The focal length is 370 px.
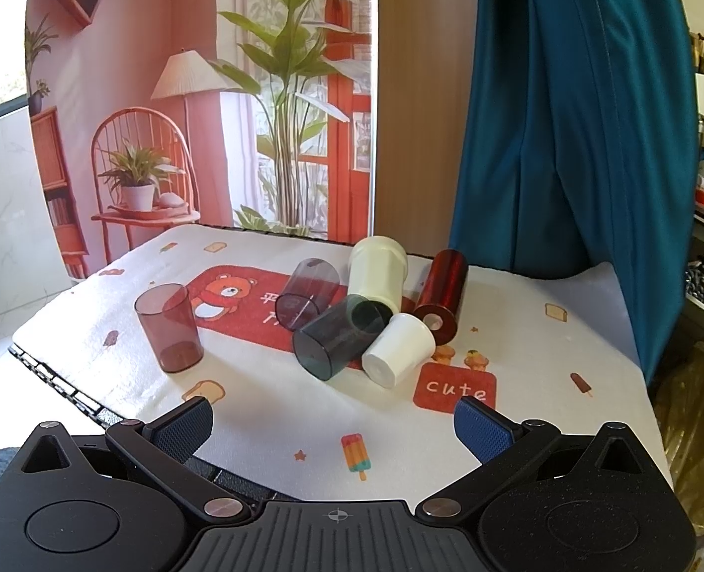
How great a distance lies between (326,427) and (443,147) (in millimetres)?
551

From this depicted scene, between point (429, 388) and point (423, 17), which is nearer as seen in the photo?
point (429, 388)

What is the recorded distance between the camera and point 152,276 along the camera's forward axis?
0.608 metres

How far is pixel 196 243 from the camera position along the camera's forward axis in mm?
729

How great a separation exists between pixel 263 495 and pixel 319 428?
0.299ft

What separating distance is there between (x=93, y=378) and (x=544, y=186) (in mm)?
689

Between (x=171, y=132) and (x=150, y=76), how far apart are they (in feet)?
0.601

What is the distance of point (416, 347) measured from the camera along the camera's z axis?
1.279ft

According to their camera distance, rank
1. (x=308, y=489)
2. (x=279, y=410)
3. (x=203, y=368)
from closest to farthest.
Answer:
(x=308, y=489) < (x=279, y=410) < (x=203, y=368)

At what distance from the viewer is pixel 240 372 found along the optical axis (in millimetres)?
409

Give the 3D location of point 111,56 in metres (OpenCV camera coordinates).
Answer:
(-0.674, -0.681, 0.744)

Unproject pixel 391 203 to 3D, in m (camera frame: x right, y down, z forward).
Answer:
(0.092, -0.192, 0.847)

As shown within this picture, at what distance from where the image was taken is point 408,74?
66.3 cm

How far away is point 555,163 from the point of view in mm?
464

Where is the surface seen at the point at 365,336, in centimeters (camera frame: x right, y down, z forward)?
(1.5, 5.6, 41.1)

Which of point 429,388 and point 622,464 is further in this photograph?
point 429,388

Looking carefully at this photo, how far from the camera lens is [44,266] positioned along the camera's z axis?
138.3cm

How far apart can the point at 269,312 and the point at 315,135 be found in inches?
19.92

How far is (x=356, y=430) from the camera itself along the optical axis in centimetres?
34.4

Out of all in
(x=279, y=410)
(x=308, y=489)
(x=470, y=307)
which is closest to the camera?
(x=308, y=489)

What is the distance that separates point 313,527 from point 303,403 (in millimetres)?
336

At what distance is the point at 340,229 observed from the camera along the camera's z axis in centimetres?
93.9

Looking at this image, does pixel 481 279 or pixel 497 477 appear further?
pixel 481 279
